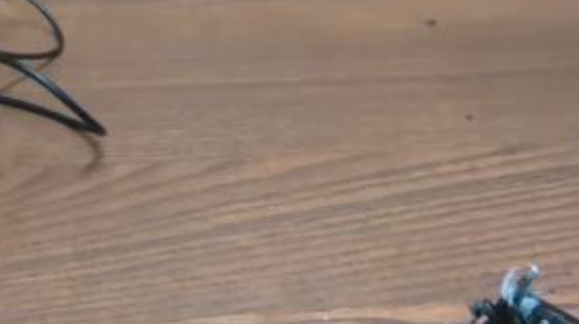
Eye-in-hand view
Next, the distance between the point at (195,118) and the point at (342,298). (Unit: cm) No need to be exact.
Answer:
17
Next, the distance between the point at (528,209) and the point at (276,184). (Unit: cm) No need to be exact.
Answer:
14
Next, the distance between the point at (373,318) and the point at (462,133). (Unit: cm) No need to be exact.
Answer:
18
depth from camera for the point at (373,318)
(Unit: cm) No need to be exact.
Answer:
33
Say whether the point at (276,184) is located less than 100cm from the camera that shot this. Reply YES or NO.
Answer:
YES
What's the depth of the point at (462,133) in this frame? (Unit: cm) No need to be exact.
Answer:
47
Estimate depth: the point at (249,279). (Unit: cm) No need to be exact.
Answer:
34
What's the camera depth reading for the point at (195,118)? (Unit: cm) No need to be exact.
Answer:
45
